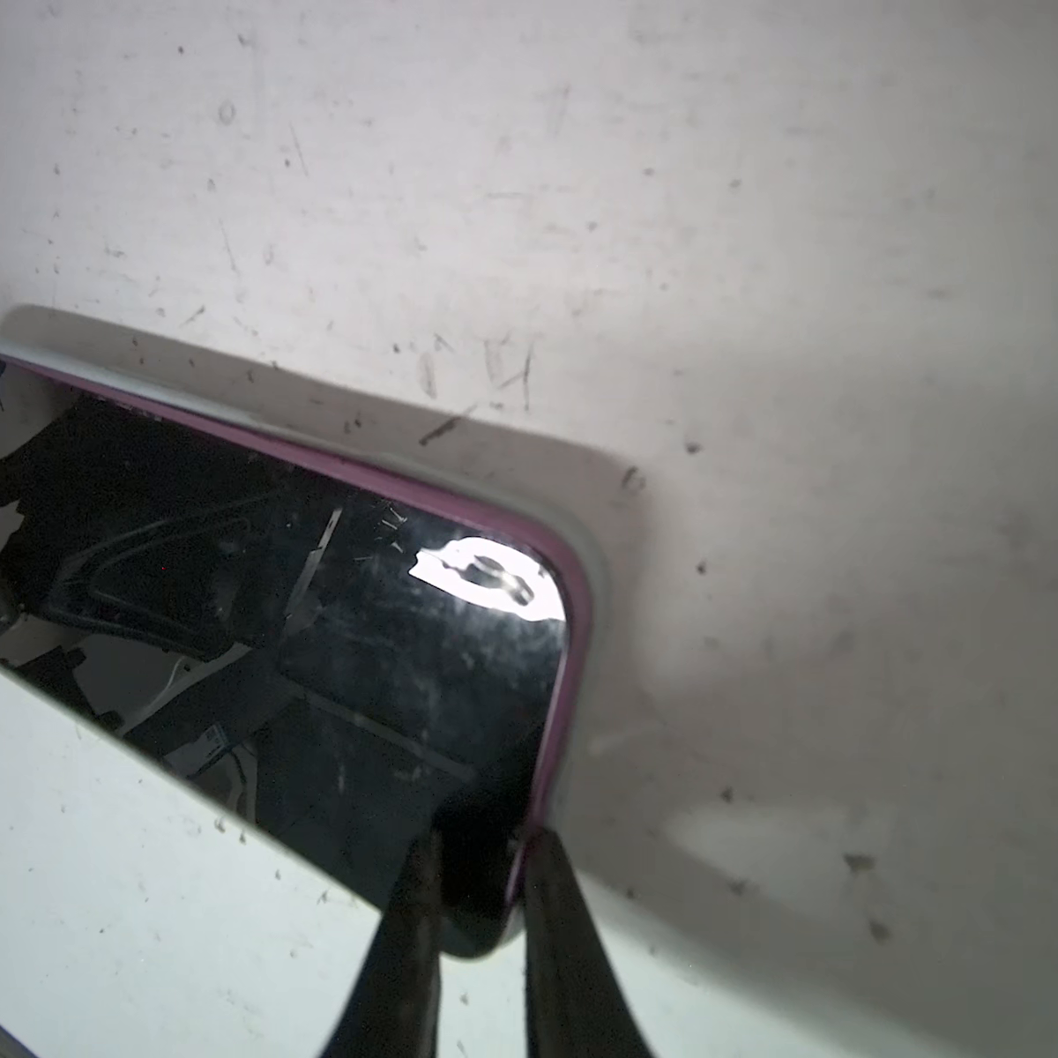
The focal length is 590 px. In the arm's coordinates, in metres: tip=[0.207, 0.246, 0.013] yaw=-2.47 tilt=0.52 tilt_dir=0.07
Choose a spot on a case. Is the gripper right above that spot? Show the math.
Case: at (593, 587)
Where the gripper would land: (477, 859)
Offset right in the image ≈ 0.015 m
Offset up in the image ≈ 0.042 m
Image right, in the arm's axes = (cos(yaw), sin(yaw)) = (cos(-2.47), sin(-2.47)) = (-0.783, -0.622)
Image up, in the arm's axes = (-sin(yaw), cos(yaw)) = (0.622, -0.783)
Move = offset right × image right + offset up × image up = 0.015 × (-0.783, -0.622) + 0.042 × (0.622, -0.783) = (0.014, -0.042) m
Goal = tip + move = (0.207, 0.246) + (0.014, -0.042) = (0.221, 0.204) m
Distance to move = √(0.014² + (-0.042)²) = 0.044 m
Lined up (within 0.02 m)? 0.044 ≥ 0.02, so no
